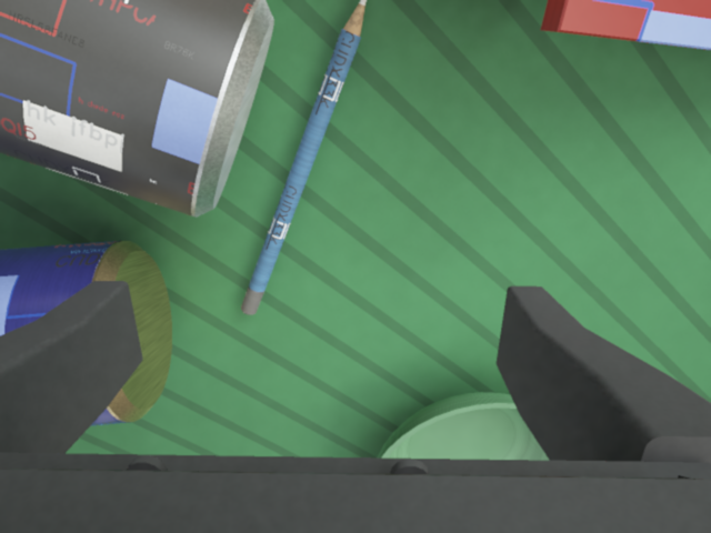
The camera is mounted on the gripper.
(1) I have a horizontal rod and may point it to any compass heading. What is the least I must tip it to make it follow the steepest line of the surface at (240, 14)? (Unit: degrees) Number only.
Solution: 55
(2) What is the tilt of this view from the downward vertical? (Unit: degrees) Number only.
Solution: 29
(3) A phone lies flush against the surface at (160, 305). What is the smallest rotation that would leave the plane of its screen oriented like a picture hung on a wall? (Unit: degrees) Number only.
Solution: 0
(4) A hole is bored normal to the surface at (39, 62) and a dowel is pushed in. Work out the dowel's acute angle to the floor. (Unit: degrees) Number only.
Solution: 86
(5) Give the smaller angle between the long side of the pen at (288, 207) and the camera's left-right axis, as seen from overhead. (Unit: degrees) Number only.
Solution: 67
